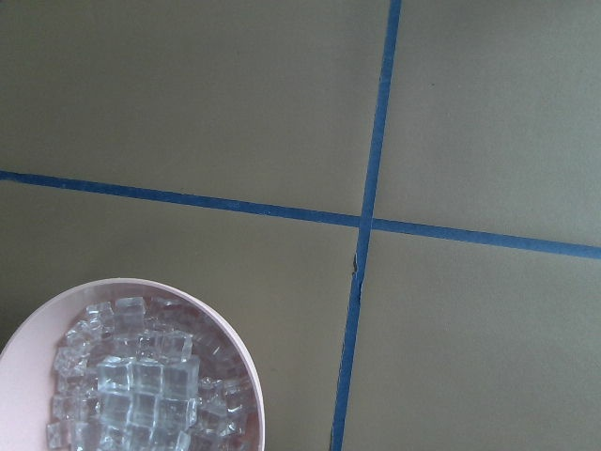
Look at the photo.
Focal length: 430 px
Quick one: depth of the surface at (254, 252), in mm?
395 millimetres
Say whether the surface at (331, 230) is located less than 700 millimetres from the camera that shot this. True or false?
true
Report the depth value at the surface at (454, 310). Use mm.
374 millimetres
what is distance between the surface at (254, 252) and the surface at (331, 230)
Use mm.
73 millimetres
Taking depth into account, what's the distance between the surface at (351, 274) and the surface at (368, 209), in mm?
61 millimetres
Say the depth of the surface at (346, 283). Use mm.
385 millimetres
